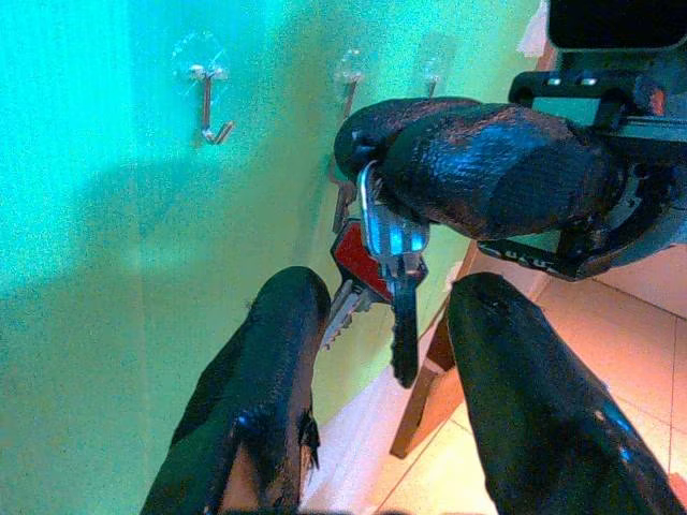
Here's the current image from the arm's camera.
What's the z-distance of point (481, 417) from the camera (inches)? Maybe 3.1 in.
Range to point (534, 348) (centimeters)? Looks like 7.1 cm.
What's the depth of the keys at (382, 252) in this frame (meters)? Its depth is about 0.093 m.
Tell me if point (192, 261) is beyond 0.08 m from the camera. yes
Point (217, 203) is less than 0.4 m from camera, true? yes
